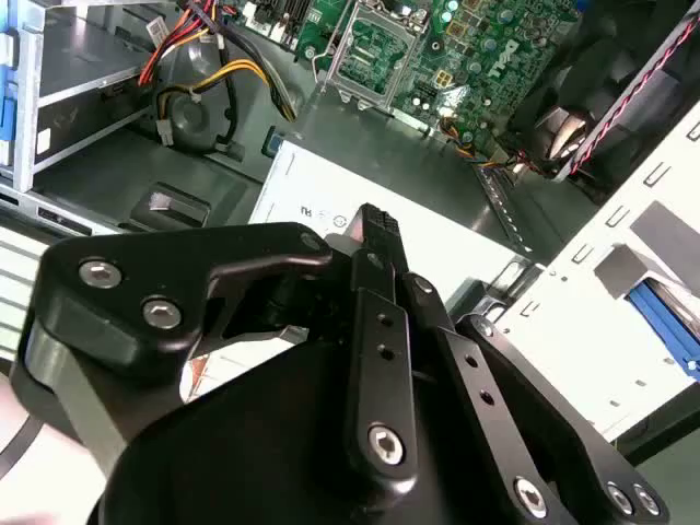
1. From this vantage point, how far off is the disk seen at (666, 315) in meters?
0.329 meters
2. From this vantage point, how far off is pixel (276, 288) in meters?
0.109 meters
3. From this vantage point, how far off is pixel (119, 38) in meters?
0.306 meters
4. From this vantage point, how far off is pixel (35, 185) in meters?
0.229 meters
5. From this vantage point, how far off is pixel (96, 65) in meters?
0.257 meters
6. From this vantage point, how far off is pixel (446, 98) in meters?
0.312 meters
